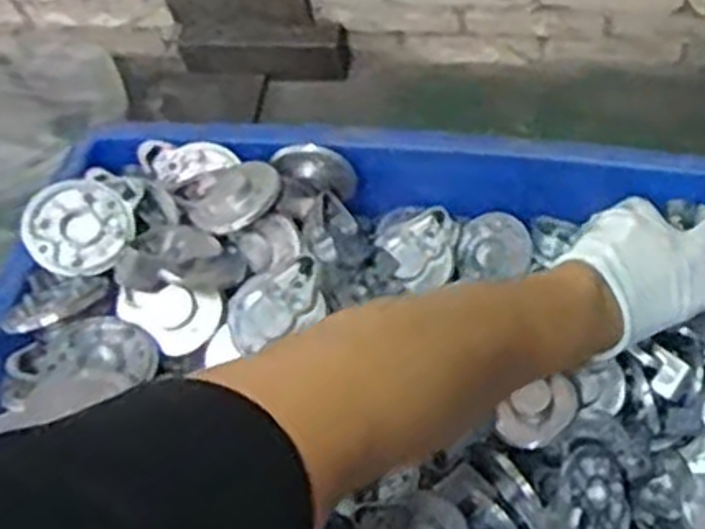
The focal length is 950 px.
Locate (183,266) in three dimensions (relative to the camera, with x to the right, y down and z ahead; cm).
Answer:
(-10.0, 0.1, 65.7)

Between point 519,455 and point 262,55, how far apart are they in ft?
3.990

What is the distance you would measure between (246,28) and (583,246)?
122.5 centimetres

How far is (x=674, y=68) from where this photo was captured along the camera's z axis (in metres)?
1.594

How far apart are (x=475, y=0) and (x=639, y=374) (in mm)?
1047

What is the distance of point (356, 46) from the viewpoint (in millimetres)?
1698

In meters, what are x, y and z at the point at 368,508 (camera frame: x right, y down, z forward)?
(0.014, 0.154, 0.620)

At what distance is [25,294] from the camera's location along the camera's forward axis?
693 mm

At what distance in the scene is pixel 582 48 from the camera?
1611 mm

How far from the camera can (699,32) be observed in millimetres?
1517

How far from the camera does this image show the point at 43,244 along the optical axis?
0.695 metres

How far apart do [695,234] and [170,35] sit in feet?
4.323

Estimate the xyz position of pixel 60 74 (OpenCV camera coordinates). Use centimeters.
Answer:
(-48.0, -33.2, 183.7)

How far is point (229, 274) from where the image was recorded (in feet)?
2.201

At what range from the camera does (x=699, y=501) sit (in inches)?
27.02

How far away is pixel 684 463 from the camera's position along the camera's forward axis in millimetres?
704
